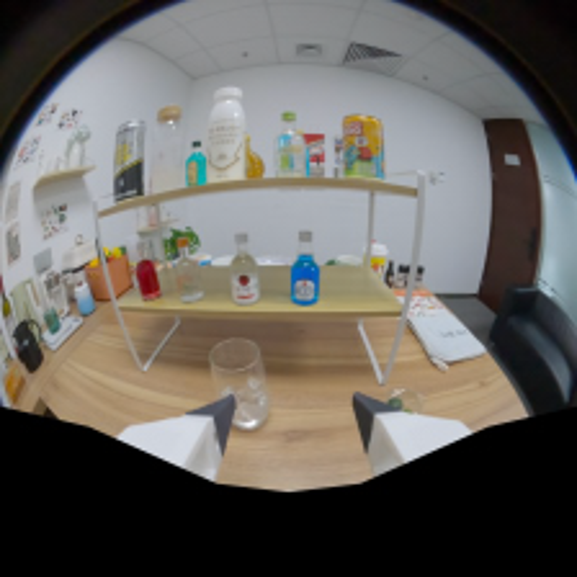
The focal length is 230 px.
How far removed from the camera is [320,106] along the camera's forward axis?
1.545 m

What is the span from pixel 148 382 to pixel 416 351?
1.880 ft

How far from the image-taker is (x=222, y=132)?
0.219m

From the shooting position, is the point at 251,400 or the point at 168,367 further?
the point at 168,367

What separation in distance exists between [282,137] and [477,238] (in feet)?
9.610

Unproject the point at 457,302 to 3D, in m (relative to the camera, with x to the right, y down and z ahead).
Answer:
(2.017, 0.150, 2.134)

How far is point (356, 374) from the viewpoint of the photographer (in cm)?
39.2

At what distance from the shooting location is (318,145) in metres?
1.700

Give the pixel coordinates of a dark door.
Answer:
(513, 212)

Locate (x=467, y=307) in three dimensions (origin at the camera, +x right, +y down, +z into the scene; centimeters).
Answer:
(208.9, 20.7, 200.1)

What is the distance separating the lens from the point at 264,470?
22.5 centimetres

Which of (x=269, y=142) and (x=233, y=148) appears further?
(x=269, y=142)

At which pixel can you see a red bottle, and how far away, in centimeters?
(148,276), 31.6 centimeters

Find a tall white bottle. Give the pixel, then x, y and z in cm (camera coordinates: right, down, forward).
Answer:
(227, 132), at (-7.5, -19.5, 22.0)

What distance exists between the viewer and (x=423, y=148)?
1622 millimetres

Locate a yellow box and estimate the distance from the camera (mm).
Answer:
[361,145], 220 mm

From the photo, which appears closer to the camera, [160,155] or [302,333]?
[160,155]

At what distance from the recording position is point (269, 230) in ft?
6.814

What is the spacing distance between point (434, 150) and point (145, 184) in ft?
8.798

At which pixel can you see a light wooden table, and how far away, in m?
(310,444), 0.265 m

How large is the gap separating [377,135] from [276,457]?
440 millimetres

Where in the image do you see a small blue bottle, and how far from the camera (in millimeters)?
(197, 166), 335 millimeters

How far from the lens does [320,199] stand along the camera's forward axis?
1.935 meters
